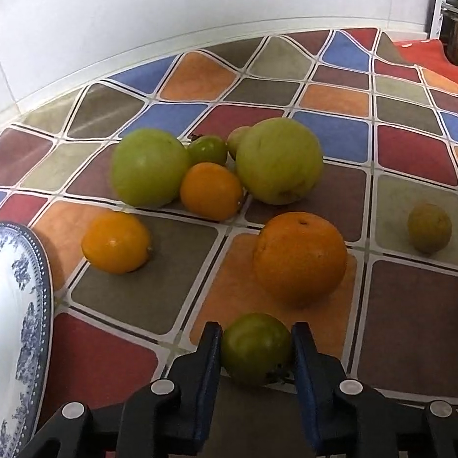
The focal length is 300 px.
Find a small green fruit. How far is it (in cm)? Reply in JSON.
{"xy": [256, 347], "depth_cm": 10.2}
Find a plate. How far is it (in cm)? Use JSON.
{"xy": [34, 274], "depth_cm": 14.1}
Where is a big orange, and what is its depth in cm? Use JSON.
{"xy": [300, 258], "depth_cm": 11.7}
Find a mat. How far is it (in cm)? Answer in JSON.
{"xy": [407, 157], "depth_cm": 20.7}
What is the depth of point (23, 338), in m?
0.120
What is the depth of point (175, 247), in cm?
16.2
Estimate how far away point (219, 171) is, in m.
0.159
